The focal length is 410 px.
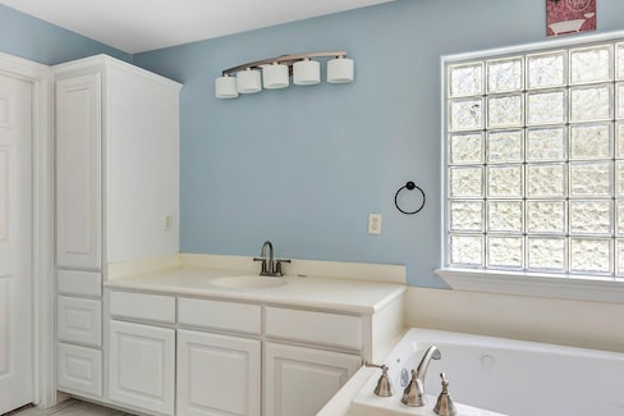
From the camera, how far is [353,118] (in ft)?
7.56

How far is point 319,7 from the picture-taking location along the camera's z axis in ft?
7.42

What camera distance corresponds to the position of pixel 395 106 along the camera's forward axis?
86.0 inches

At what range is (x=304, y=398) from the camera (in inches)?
74.3

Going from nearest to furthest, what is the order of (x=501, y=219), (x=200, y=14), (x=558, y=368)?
1. (x=558, y=368)
2. (x=501, y=219)
3. (x=200, y=14)

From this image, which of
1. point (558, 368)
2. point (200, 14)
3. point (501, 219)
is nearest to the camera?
point (558, 368)

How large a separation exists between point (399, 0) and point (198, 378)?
225cm

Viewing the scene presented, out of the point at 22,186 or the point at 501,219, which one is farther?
the point at 22,186

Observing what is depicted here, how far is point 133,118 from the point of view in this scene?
102 inches

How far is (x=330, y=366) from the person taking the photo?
1831 mm

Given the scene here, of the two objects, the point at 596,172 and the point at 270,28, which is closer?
the point at 596,172

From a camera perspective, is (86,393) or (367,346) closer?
(367,346)

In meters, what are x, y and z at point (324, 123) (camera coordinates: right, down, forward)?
(0.08, -0.50, 2.40)

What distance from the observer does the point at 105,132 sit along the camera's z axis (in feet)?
7.96

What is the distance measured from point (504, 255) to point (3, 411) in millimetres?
2880

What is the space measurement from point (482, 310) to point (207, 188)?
6.14 ft

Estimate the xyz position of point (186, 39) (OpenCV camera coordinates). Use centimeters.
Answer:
(-85, -115, 279)

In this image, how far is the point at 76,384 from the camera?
255 centimetres

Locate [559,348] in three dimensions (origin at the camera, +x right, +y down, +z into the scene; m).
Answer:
(1.10, 0.62, 1.75)

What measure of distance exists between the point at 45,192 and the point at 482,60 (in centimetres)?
264

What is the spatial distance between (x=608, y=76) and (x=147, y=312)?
2616 millimetres

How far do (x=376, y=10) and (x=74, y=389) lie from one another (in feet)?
9.16

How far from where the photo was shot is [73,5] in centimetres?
234
